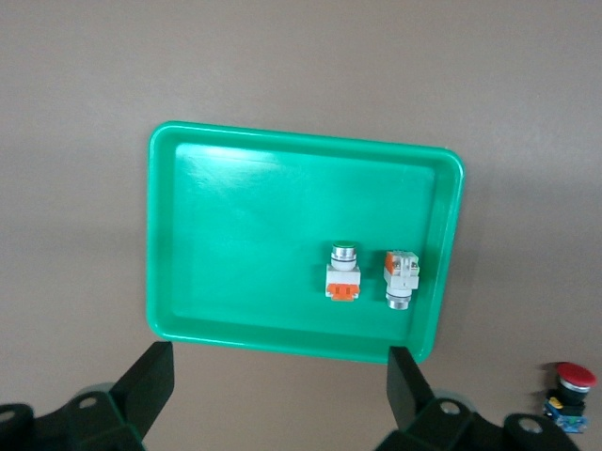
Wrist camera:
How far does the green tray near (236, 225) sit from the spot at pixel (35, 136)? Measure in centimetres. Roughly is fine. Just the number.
25
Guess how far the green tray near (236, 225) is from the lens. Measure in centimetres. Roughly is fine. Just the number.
42
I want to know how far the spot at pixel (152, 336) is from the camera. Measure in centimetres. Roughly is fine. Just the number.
46
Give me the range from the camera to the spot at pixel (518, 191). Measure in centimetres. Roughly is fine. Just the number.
41
